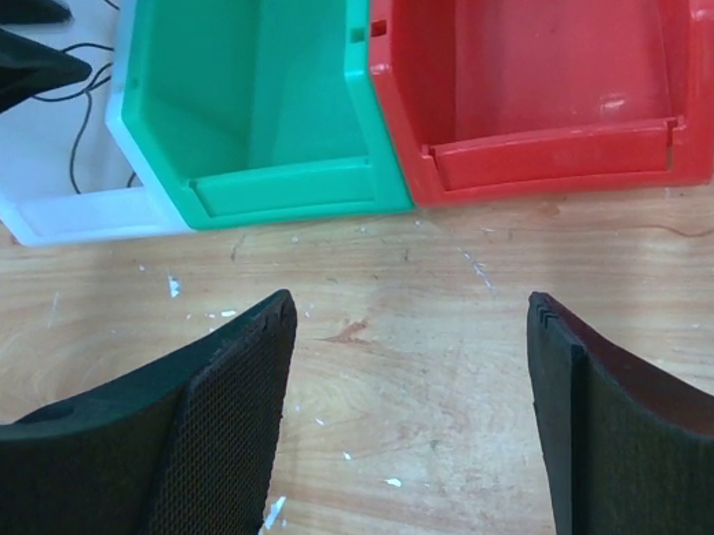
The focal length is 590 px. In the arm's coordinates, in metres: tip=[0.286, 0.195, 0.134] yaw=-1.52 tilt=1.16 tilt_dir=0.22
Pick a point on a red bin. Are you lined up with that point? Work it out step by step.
Red bin: at (549, 4)
Spot straight below the gripper: (520, 345)
Offset right in the image: about 0.021 m
Offset up in the image: about 0.162 m
Image right, in the arm's axes = (cos(yaw), sin(yaw)) = (cos(-1.52), sin(-1.52)) = (0.051, -0.999)
Image up, in the arm's axes = (-sin(yaw), cos(yaw)) = (0.999, 0.051)
Move = offset right * image right + offset up * image up = 0.021 * (0.051, -0.999) + 0.162 * (0.999, 0.051) = (0.163, -0.013) m
Goal = tip + move = (0.286, 0.195) + (0.163, -0.013) = (0.449, 0.182) m
Distance to move = sqrt(0.163^2 + (-0.013)^2) = 0.164 m
Lined up (within 0.02 m)? 0.164 >= 0.02, so no
